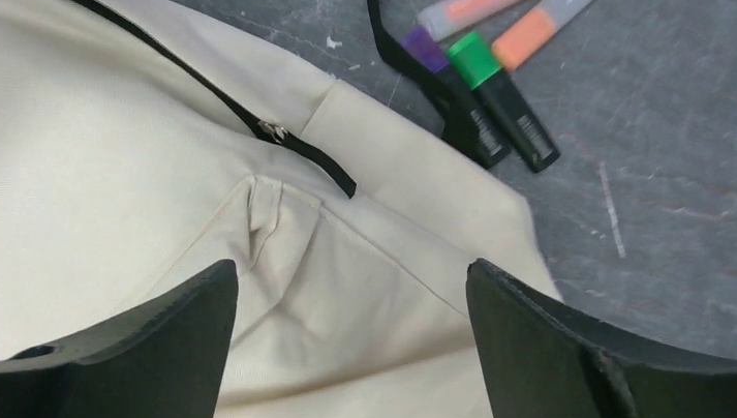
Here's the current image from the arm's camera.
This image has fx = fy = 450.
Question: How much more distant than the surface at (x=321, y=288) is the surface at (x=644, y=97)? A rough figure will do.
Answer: 129 mm

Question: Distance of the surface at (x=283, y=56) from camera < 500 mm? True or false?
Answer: true

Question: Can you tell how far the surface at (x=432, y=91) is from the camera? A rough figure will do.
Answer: 303 mm

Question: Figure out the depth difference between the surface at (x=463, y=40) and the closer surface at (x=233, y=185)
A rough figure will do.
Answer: 100 mm

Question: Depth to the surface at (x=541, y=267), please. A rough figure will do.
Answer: 273 mm

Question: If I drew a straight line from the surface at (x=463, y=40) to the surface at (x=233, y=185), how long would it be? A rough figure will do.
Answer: 191 mm

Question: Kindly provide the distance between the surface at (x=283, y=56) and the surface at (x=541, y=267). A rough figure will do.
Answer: 195 mm

